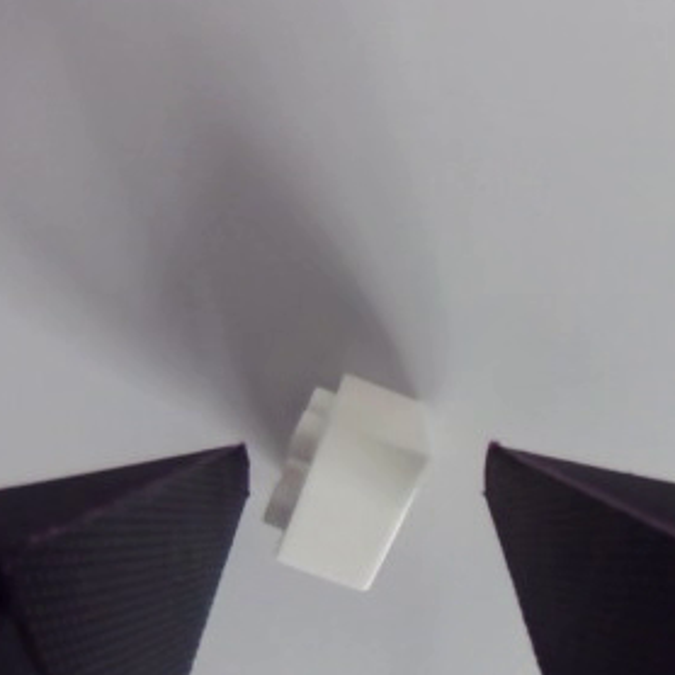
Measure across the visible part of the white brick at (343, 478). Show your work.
True span: about 2.5 cm
Edges: (285, 458), (411, 503)
Apparent span = sqrt((411 - 285)^2 + (503 - 458)^2) = 134 px
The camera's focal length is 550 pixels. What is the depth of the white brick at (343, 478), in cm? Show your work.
Depth = focal length * true span / apparent span = 550 * 2.5 / 134 = 10.3 cm
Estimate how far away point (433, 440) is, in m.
0.12
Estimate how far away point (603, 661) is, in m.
0.06
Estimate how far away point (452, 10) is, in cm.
10.9
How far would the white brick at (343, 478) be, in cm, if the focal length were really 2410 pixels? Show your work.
Depth = focal length * true span / apparent span = 2410 * 2.5 / 134 = 45.0 cm
